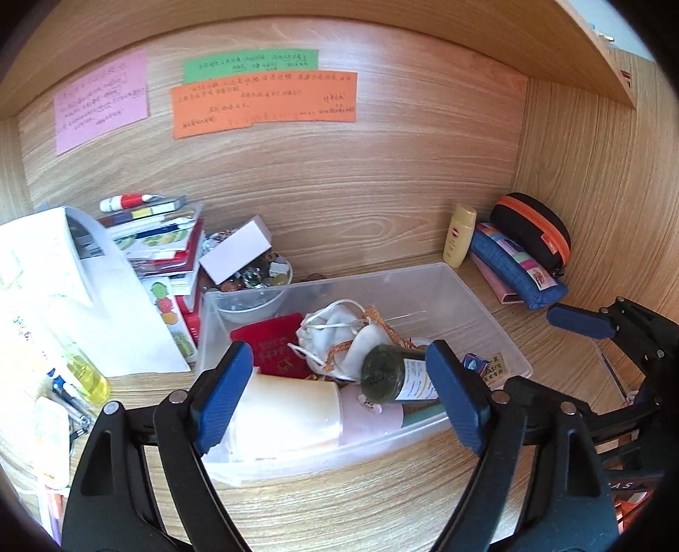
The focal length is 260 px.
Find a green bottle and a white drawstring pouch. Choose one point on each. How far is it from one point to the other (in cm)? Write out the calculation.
Green bottle: pixel (392, 372), depth ≈ 15.3 cm
White drawstring pouch: pixel (335, 325), depth ≈ 18.7 cm
Difference in the image plane ≈ 4.4 cm
Depth difference = 18.7 - 15.3 = 3.4 cm
Distance = √(difference in the image plane² + depth difference²) = √(4.4² + 3.4²) = 5.6 cm
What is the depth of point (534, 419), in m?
0.06
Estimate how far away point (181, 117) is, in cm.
20.3
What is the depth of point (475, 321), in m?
0.23
